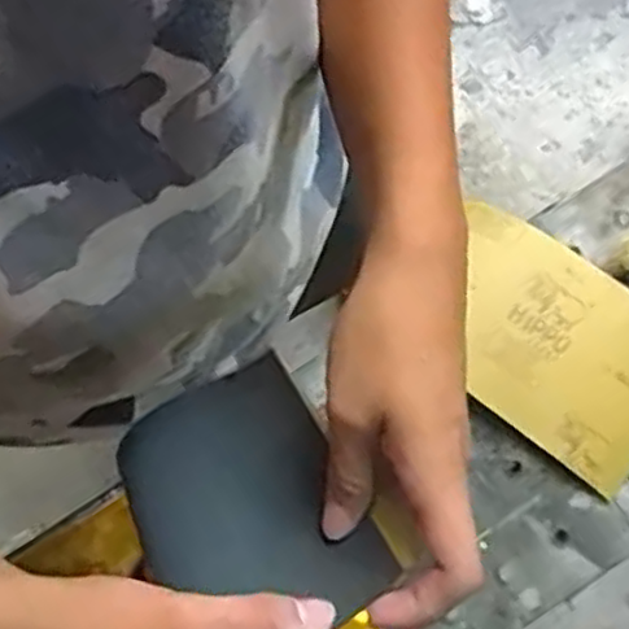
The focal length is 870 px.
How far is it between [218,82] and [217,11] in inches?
1.23

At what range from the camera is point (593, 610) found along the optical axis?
129.4 cm

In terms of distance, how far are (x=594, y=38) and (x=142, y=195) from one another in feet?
4.22

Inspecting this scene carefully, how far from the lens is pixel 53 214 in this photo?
296mm

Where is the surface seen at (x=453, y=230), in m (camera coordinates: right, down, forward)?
(0.056, -0.034, 0.348)

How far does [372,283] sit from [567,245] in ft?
1.28

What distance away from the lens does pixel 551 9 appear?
1431 mm

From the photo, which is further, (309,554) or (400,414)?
(309,554)

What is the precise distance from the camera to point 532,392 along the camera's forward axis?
65.4 centimetres

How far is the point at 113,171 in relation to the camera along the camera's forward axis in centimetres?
29.7

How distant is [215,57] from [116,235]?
8.6 centimetres

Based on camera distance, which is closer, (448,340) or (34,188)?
(34,188)

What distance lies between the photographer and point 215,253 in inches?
14.98

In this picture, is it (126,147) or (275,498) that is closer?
(126,147)

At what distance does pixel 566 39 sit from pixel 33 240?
51.41 inches

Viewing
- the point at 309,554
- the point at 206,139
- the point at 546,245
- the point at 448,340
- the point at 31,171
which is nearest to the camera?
the point at 31,171

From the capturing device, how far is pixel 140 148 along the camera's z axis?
29.4 centimetres

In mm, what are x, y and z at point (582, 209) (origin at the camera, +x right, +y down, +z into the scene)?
(214, -84, 692)

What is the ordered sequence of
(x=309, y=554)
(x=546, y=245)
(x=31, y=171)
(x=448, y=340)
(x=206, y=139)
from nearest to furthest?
(x=31, y=171)
(x=206, y=139)
(x=448, y=340)
(x=309, y=554)
(x=546, y=245)

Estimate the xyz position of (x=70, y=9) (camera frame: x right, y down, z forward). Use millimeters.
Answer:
(-64, -80, 226)

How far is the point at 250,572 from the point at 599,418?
14.41 inches

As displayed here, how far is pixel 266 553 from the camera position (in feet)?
1.25

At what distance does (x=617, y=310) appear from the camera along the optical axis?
66.8 centimetres
